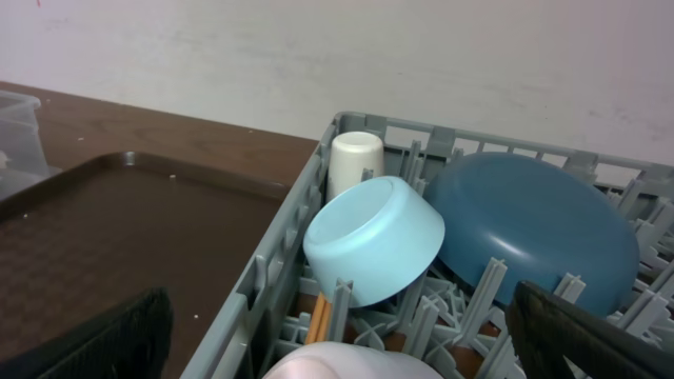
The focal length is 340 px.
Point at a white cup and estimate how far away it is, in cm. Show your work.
Position in the image: (356, 154)
Edges: (329, 166), (383, 166)
Size in the image = 383 − 329 = 54 px
Actual size ≈ 6.0 cm
Distance = focal length × actual size / size in the image = 340 × 6.0 / 54 = 37.8 cm
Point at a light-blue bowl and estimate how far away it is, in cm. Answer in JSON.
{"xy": [375, 232], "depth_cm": 23.3}
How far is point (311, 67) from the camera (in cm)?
57.7
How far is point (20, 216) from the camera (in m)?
0.363
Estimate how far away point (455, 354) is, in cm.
27.5
